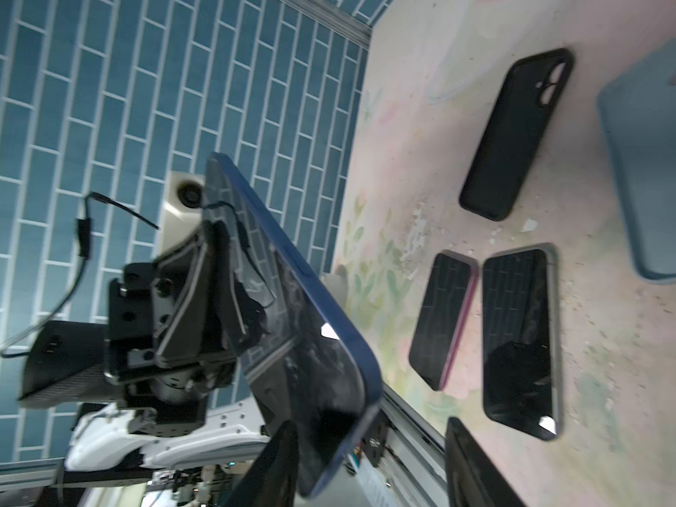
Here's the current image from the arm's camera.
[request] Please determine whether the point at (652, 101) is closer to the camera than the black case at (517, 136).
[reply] yes
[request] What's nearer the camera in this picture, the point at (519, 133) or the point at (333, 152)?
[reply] the point at (519, 133)
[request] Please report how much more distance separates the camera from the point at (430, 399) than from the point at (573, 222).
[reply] 11.6 centimetres
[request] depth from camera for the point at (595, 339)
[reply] 19.7 centimetres
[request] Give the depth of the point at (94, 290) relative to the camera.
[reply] 61.4 centimetres
